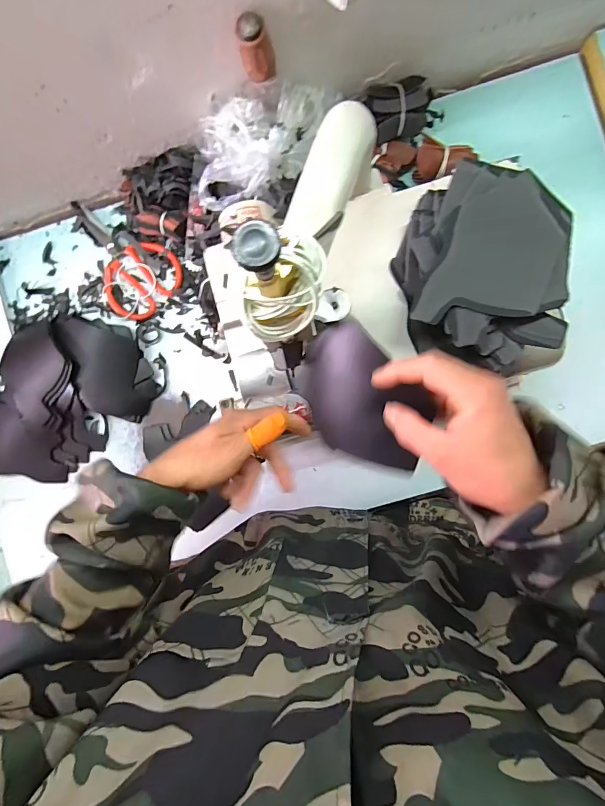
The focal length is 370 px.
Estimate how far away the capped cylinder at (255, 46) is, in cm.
37.7
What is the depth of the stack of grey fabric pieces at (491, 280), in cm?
35.6
